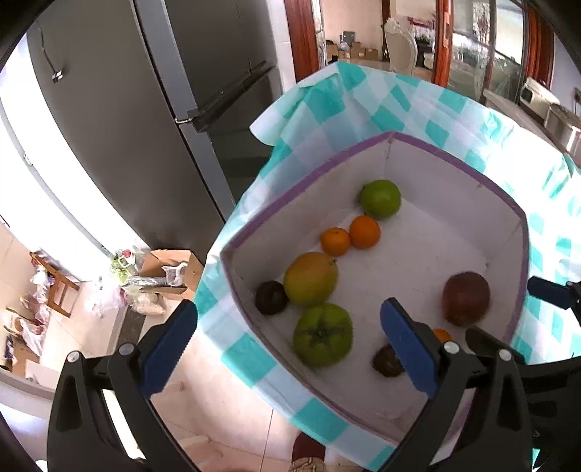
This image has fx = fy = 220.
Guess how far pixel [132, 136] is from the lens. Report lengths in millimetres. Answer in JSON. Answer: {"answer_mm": 441}
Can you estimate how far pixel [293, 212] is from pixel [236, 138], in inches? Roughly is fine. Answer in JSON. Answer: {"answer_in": 18}
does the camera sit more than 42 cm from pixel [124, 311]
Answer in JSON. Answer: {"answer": true}
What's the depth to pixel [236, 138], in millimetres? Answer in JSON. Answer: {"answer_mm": 577}
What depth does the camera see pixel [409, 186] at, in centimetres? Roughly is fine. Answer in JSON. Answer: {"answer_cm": 32}
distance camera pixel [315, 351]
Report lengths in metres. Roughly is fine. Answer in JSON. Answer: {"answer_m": 0.19}
